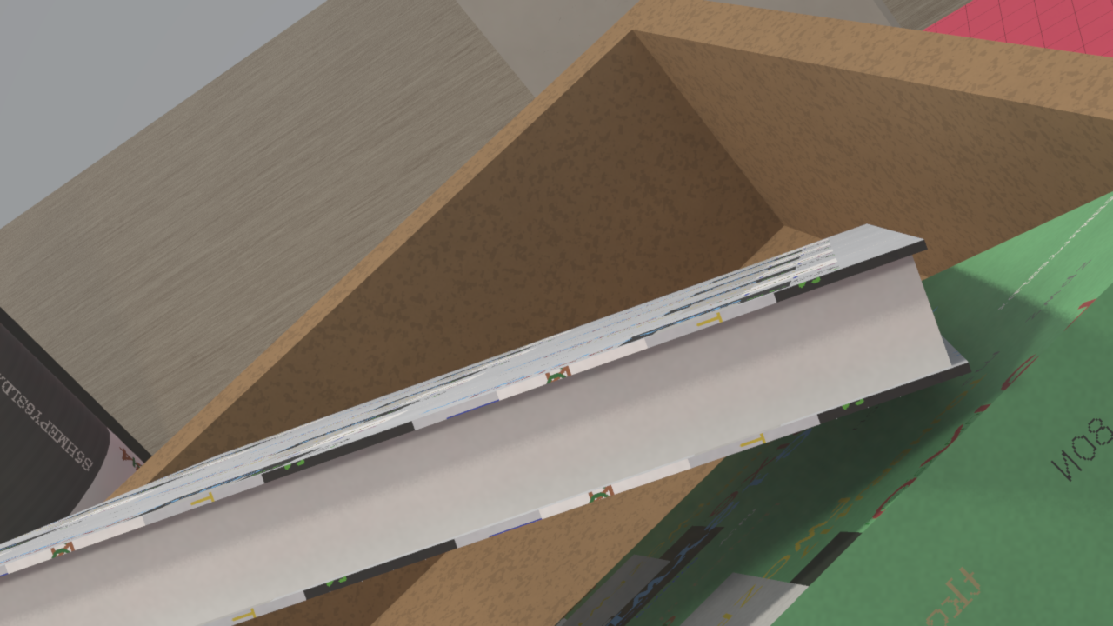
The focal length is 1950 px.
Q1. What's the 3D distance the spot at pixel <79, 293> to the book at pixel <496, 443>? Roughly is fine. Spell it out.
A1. one hundred seventy-eight inches

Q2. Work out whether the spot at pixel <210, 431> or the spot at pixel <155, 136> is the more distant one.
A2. the spot at pixel <155, 136>

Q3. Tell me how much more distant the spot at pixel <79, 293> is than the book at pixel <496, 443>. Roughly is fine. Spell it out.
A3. one hundred seventy-three inches

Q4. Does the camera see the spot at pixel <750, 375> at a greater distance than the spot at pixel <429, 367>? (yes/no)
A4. no

